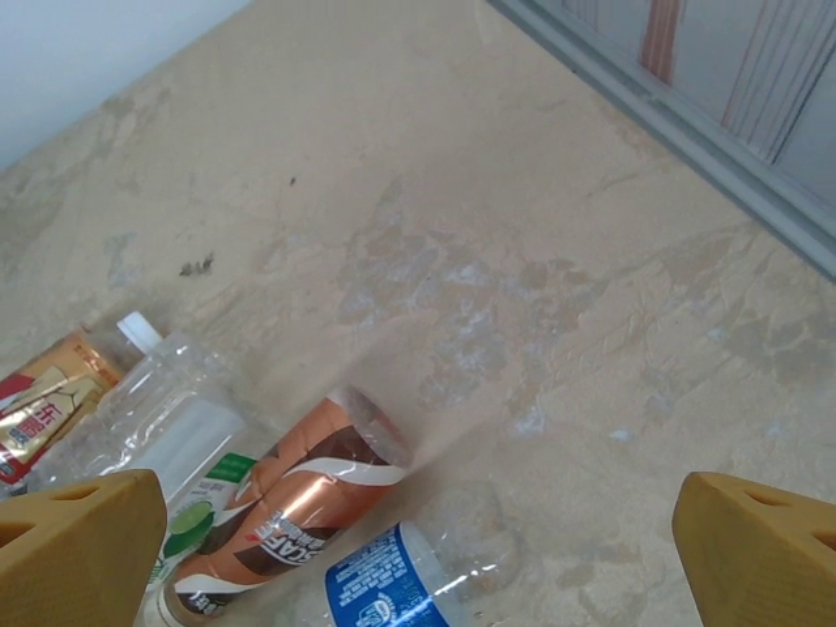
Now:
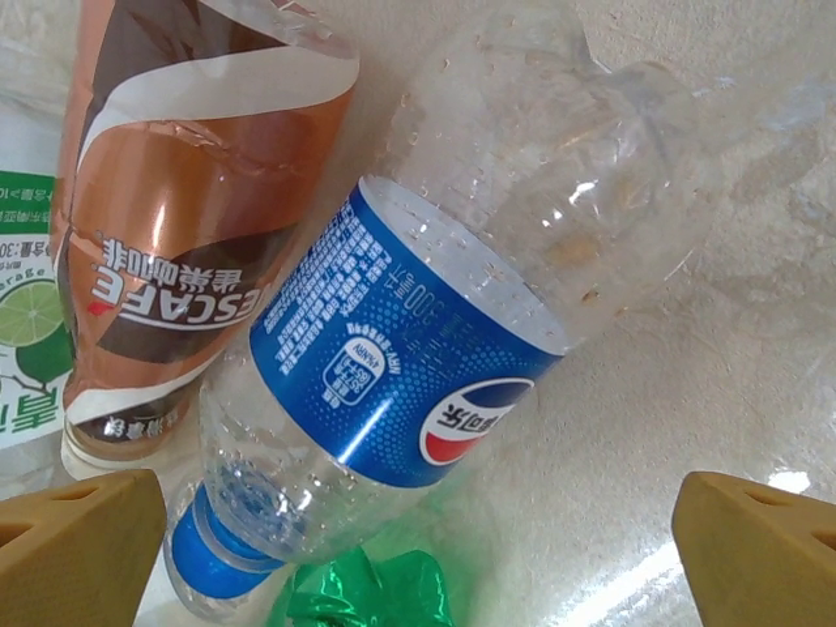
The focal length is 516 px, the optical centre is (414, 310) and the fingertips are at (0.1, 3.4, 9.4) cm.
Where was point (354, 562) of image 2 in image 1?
out of view
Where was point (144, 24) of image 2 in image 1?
[343, 443]
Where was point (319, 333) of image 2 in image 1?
[365, 592]
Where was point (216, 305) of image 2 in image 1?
[304, 554]
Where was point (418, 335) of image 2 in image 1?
[407, 608]
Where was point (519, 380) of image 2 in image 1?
out of view
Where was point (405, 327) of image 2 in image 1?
[403, 602]
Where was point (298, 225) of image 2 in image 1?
[348, 527]
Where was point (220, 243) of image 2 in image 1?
[322, 528]
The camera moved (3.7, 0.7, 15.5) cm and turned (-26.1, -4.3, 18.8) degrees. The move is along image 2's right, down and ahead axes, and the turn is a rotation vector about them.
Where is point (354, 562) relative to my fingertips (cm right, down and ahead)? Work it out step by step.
Match in image 1: out of view, so can't triangulate
Depth by eye ~ 14.0 cm
Right of the camera = (x - centre x) * depth / focal length = (354 - 414) * 14.0 / 516 = -1.6 cm
Down from the camera = (y - centre y) * depth / focal length = (562 - 310) * 14.0 / 516 = 6.8 cm
Offset = (right, down, depth) - fingertips = (-1.6, 6.8, 14.0) - (0.1, 3.4, 9.4) = (-1.7, 3.4, 4.6) cm
Between the fingers? no
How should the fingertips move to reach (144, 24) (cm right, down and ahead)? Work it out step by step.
Match in image 1: (343, 443)
Lens distortion: small
With the camera's turn undone = (343, 443) rotated by (26.1, 4.3, -18.8) degrees = (390, 217)
Disparity in x = 390 - 144 = 246 px
Pixels from centre = 390 - 414 = -24 px
Depth = (focal length * move right - pixels from centre * move ahead) / disparity = (516 * 3.7 - (-24) * 15.5) / 246 = (1909.2 - (-372)) / 246 = 2281.2 / 246 = 9.3 cm
Right of the camera = (x - centre x) * depth / focal length = (144 - 414) * 9.3 / 516 = -4.9 cm
Down from the camera = (y - centre y) * depth / focal length = (24 - 310) * 9.3 / 516 = -5.2 cm
Offset = (right, down, depth) - fingertips = (-4.9, -5.2, 9.3) - (0.1, 3.4, 9.4) = (-5.0, -8.6, -0.1) cm
Between the fingers? no
